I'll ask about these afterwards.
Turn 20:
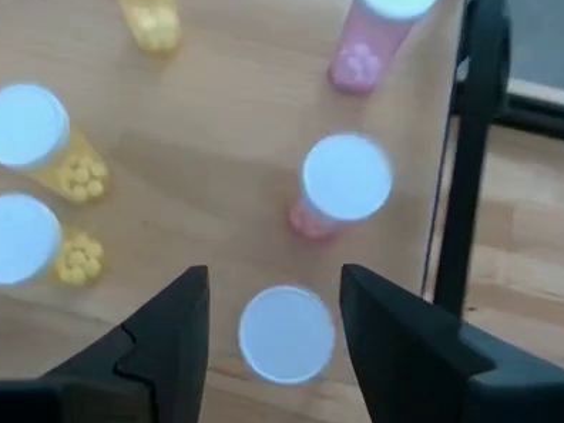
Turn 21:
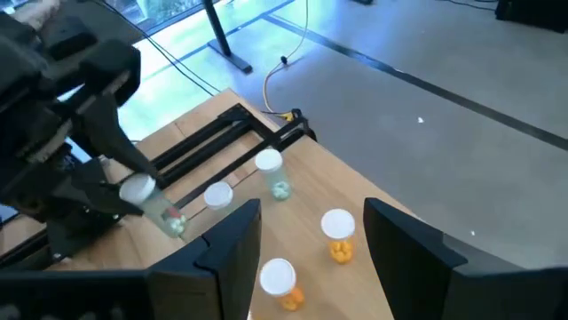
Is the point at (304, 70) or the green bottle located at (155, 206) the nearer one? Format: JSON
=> {"answer": "green bottle located at (155, 206)"}
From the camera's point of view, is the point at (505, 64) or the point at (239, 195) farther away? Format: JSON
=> {"answer": "point at (505, 64)"}
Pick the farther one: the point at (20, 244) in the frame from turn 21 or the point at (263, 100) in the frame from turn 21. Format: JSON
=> {"answer": "point at (263, 100) in the frame from turn 21"}
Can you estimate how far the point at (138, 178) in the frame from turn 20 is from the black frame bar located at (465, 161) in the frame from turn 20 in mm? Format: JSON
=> {"answer_mm": 131}
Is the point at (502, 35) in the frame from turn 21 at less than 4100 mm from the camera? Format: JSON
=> {"answer": true}
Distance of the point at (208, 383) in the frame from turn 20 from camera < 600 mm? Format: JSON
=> {"answer": true}
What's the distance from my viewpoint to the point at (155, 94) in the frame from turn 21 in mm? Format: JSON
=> {"answer_mm": 2463}
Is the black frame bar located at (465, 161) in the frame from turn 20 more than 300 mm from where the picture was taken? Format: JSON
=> {"answer": false}
